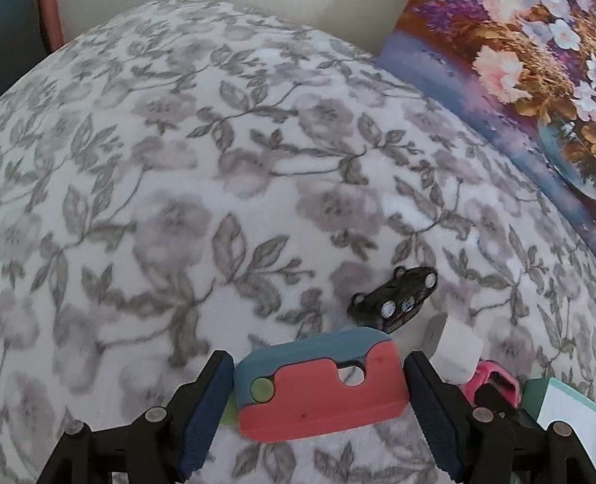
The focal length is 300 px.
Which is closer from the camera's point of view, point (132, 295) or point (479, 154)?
point (132, 295)

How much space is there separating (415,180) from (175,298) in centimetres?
23.3

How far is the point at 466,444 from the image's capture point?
0.05 meters

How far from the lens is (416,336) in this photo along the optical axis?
0.20 m

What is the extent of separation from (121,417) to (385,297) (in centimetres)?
19.6

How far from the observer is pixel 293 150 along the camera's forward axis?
25.6 cm

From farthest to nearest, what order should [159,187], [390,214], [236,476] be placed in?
[390,214] > [159,187] > [236,476]

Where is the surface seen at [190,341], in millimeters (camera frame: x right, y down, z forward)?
(-70, 62, 176)

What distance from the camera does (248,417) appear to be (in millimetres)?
93

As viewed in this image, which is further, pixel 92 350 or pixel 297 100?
pixel 297 100

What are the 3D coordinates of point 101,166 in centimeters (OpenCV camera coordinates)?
(-17.6, -7.3, 22.1)

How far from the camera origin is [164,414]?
6.5 cm

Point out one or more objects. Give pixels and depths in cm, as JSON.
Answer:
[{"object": "car", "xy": [393, 302], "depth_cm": 17.8}]

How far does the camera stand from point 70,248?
0.610 feet

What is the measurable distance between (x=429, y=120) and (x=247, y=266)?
28.1cm

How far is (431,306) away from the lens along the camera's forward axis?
0.21m

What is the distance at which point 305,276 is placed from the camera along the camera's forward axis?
209 millimetres

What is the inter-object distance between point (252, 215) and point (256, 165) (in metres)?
0.05
